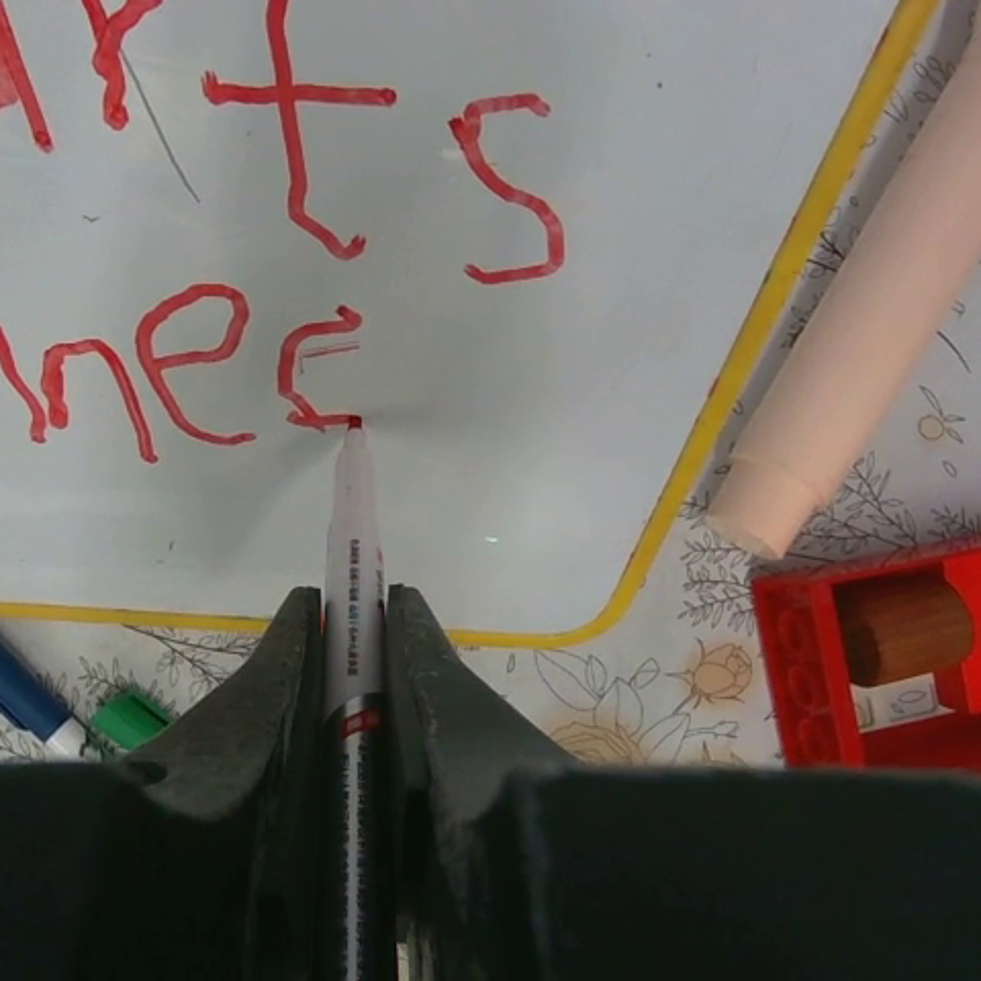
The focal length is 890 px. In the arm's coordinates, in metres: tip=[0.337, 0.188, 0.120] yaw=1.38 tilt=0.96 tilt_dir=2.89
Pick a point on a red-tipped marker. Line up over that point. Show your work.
Red-tipped marker: pixel (352, 511)
Spot straight below the gripper: (355, 609)
Offset right in the image ≈ 0.000 m
Offset up in the image ≈ 0.016 m
Image right, in the arm's axes = (cos(yaw), sin(yaw)) = (cos(1.38), sin(1.38)) = (0.190, 0.982)
Image up, in the arm's axes = (-sin(yaw), cos(yaw)) = (-0.982, 0.190)
Move = offset right × image right + offset up × image up = 0.000 × (0.190, 0.982) + 0.016 × (-0.982, 0.190) = (-0.016, 0.003) m
Goal = tip + move = (0.337, 0.188) + (-0.016, 0.003) = (0.321, 0.191) m
Length of the move = √((-0.016)² + 0.003²) = 0.016 m
Lined up before the move (within 0.02 m)? 0.016 < 0.02, so yes
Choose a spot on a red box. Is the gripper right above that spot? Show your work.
Red box: pixel (957, 644)
Spot straight below the gripper: (355, 609)
Offset right in the image ≈ 0.175 m
Offset up in the image ≈ -0.015 m
Image right, in the arm's axes = (cos(yaw), sin(yaw)) = (cos(1.38), sin(1.38)) = (0.190, 0.982)
Image up, in the arm's axes = (-sin(yaw), cos(yaw)) = (-0.982, 0.190)
Move = offset right × image right + offset up × image up = 0.175 × (0.190, 0.982) + (-0.015) × (-0.982, 0.190) = (0.048, 0.169) m
Goal = tip + move = (0.337, 0.188) + (0.048, 0.169) = (0.385, 0.357) m
Length of the move = √(0.048² + 0.169²) = 0.176 m
Lined up (within 0.02 m)? 0.176 ≥ 0.02, so no
